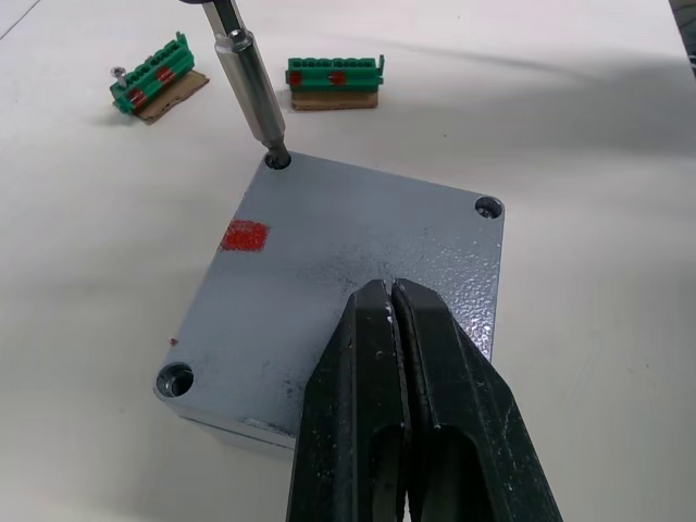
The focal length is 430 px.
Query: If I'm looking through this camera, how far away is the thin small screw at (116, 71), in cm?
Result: 18.6 cm.
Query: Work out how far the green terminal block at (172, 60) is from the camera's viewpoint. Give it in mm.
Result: 206 mm.
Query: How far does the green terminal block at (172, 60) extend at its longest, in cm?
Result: 4.5 cm.
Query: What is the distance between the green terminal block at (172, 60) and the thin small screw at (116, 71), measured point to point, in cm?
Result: 2.9 cm.
